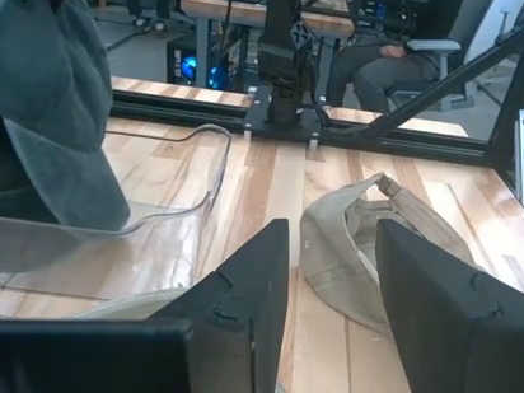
would 16cm of forward travel leave the gripper short of the tan hat at column 341, row 216
Write 1 for yes and 0 for no. -> 1
what sideways move puts the gripper in line with the tan hat at column 341, row 216? -> 3cm to the right
